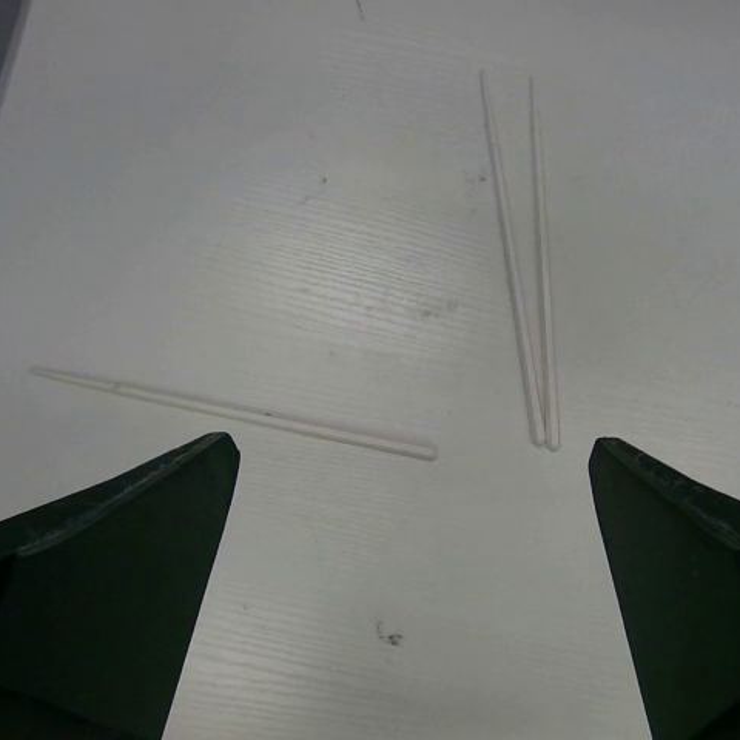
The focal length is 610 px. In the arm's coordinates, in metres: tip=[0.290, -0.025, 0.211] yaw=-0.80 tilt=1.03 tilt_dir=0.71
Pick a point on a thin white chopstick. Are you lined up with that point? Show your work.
Thin white chopstick: at (412, 447)
Going straight down, the gripper lands at: (391, 458)
Gap right in the image ≈ 0.012 m
Gap up in the image ≈ 0.005 m
Image right, in the arm's axes = (cos(yaw), sin(yaw)) = (cos(-0.80), sin(-0.80)) = (0.697, -0.717)
Image up, in the arm's axes = (-sin(yaw), cos(yaw)) = (0.717, 0.697)
Move = gap right × image right + gap up × image up = 0.012 × (0.697, -0.717) + 0.005 × (0.717, 0.697) = (0.012, -0.005) m
New position = tip + move = (0.290, -0.025) + (0.012, -0.005) = (0.302, -0.030) m
Length of the move = √(0.012² + (-0.005)²) = 0.013 m
Lined up (within 0.02 m)? 0.013 < 0.02, so yes
